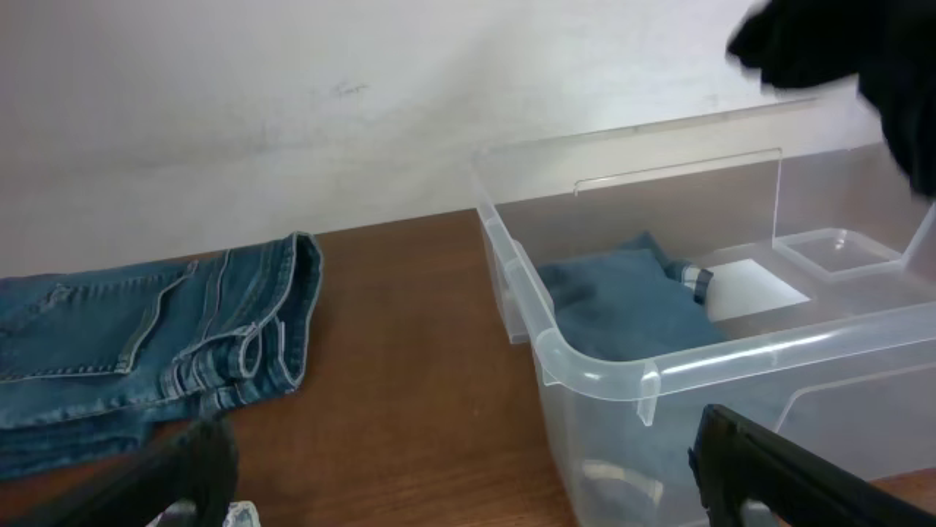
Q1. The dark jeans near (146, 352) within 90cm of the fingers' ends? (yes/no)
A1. Yes.

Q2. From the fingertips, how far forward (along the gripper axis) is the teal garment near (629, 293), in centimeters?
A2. 21.6cm.

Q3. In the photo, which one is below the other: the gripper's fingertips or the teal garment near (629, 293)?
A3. The gripper's fingertips.

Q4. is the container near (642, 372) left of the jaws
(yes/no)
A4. No.

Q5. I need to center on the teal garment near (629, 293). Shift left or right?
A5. Right.

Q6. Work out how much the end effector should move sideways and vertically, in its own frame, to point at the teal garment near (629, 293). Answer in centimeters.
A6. Right: 11.1cm; down: 9.0cm.

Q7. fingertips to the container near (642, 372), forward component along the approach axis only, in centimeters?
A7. 3.7cm.

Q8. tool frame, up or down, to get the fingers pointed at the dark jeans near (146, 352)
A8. Down.

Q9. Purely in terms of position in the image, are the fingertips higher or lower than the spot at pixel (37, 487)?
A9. Higher.

